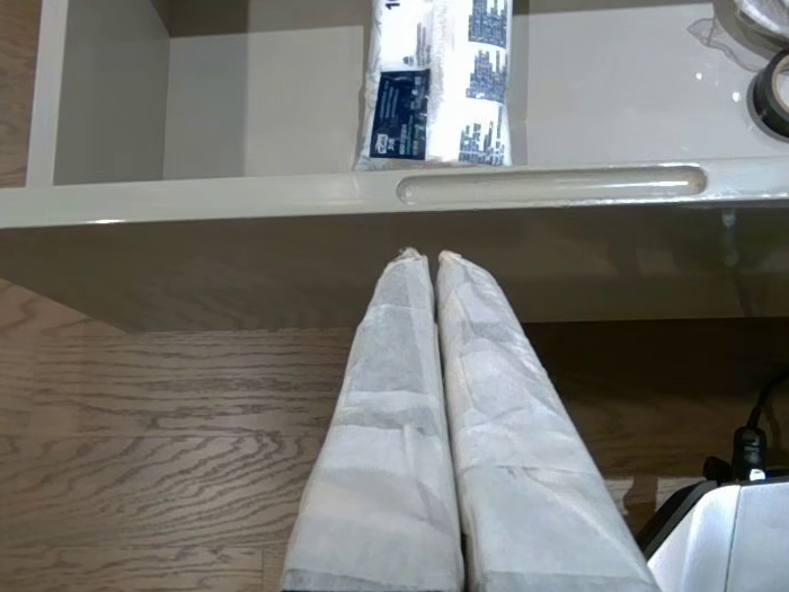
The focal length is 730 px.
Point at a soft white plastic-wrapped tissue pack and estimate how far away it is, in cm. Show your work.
Position in the image: (437, 124)
Endpoints: (371, 44), (510, 50)
Apparent size = √((510 - 371)² + (50 - 44)²) = 139 px
True size ≈ 9.7 cm
Distance = focal length · true size / apparent size = 730 · 9.7 / 139 = 50.9 cm
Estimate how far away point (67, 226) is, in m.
0.322
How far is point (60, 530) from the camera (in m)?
0.902
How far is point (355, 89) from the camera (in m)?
0.543
